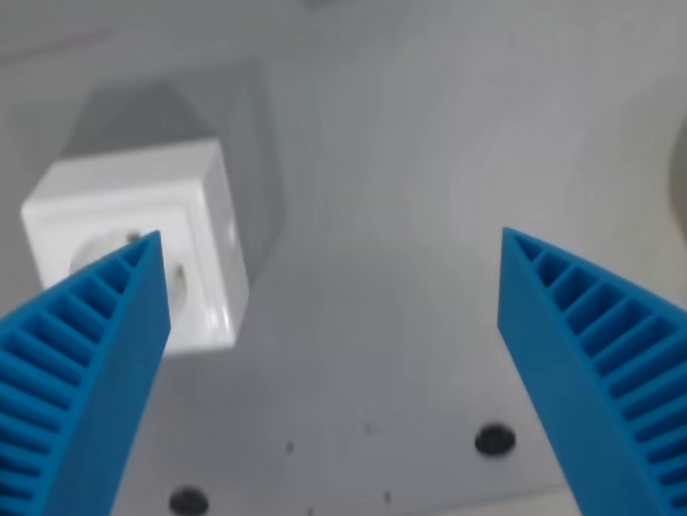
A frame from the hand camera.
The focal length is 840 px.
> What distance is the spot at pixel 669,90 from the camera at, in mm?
approx. 310 millimetres
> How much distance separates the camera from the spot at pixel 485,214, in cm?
approx. 32.9 centimetres
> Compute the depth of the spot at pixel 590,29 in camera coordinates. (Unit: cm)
approx. 30.1 centimetres
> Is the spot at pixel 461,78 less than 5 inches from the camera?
no
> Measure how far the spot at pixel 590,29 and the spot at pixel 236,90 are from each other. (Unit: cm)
approx. 12.9 centimetres
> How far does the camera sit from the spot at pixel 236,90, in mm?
approx. 307 millimetres
